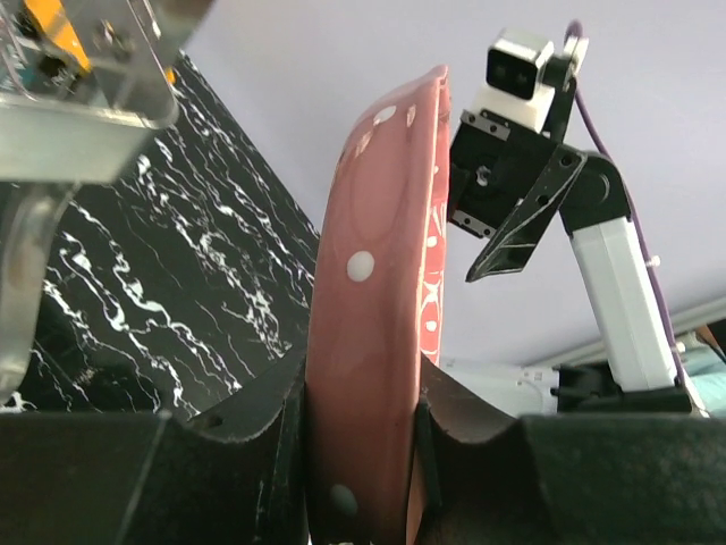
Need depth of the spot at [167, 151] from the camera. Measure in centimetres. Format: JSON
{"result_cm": 64.4}
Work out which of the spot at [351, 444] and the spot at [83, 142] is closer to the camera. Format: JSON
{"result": "spot at [351, 444]"}
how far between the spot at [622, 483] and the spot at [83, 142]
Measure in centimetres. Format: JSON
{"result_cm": 13.6}
